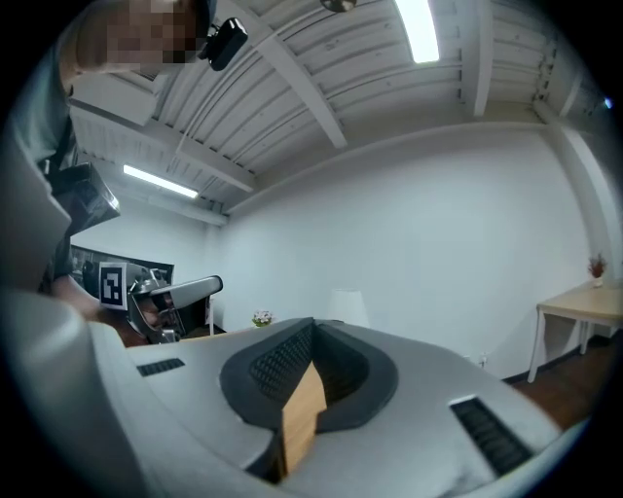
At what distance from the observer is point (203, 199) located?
2896 millimetres

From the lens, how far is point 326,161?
161.3 centimetres

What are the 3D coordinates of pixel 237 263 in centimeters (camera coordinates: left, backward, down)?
(131.2, -241.9, 31.7)

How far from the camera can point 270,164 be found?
2115mm

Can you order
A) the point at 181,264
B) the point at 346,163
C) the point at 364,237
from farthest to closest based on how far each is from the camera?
the point at 181,264
the point at 346,163
the point at 364,237

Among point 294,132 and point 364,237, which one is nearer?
point 364,237

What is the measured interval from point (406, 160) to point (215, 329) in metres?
4.099

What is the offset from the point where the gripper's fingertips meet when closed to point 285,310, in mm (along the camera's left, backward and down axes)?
(310, -1596, 754)

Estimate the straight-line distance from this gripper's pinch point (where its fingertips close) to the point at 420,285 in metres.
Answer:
1.324

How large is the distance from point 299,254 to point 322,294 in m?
0.536

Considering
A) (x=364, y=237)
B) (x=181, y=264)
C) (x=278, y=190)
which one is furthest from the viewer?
(x=181, y=264)

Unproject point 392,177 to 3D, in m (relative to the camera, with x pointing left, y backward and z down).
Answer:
(-0.791, -1.253, -0.660)

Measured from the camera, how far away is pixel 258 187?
2243mm

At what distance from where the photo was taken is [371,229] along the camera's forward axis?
4.339ft

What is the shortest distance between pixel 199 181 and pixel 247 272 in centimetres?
199.3

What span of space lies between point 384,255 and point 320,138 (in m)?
1.632

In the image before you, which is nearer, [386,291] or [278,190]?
[386,291]

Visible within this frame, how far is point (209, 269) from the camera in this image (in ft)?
9.240

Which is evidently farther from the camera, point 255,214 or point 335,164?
point 255,214

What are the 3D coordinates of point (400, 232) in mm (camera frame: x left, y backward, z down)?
(-782, -1176, -107)

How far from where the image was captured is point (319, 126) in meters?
1.491

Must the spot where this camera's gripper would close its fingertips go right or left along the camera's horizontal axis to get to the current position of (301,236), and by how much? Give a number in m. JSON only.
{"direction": "left", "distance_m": 0.116}

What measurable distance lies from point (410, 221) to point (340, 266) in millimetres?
774

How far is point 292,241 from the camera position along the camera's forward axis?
180.6 cm

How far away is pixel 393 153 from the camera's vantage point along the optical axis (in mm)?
1261

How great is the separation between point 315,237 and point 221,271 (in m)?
2.248

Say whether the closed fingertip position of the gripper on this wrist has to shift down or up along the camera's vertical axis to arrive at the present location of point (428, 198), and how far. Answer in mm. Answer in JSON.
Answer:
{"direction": "up", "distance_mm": 461}
